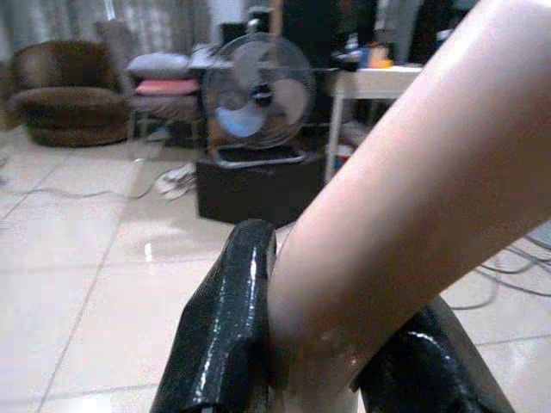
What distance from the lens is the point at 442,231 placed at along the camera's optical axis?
0.064 metres

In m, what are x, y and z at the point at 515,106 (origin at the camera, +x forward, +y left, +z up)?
(0.053, -0.037, 0.015)

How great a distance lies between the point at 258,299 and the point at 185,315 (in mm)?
13

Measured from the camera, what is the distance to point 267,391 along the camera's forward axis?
0.062m

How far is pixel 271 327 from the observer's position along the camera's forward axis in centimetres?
6.2

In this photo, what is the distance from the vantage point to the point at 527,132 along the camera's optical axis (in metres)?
0.054

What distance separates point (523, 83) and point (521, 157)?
1.1 cm

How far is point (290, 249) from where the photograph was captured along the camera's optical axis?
61mm

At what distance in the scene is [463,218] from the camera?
6.3cm

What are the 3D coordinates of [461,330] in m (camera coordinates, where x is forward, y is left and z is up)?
(0.064, -0.035, -0.024)

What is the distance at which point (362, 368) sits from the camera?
0.211 ft

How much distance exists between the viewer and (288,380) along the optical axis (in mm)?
66

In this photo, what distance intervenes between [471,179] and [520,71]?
1.7 cm

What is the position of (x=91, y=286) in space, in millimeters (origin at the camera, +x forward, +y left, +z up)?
(1161, 611, -278)

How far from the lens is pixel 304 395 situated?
0.220ft
